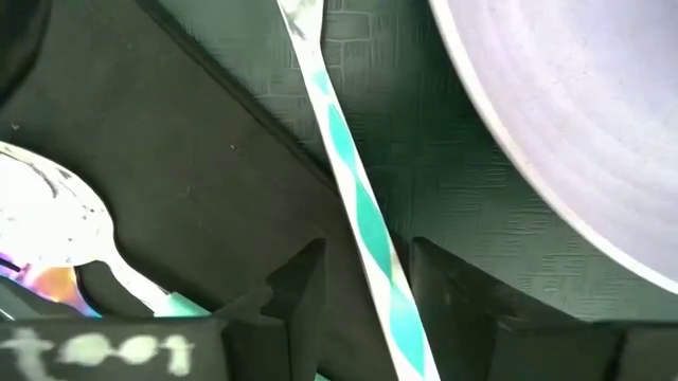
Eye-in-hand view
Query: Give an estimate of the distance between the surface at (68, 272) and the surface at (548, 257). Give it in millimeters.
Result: About 172 mm
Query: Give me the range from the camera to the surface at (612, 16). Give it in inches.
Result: About 3.9 in
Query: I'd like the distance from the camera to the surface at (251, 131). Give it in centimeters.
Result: About 11.2 cm
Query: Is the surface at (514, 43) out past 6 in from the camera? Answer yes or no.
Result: No
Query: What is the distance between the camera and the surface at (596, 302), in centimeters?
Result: About 12.4 cm
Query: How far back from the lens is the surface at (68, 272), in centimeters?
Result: About 12.3 cm
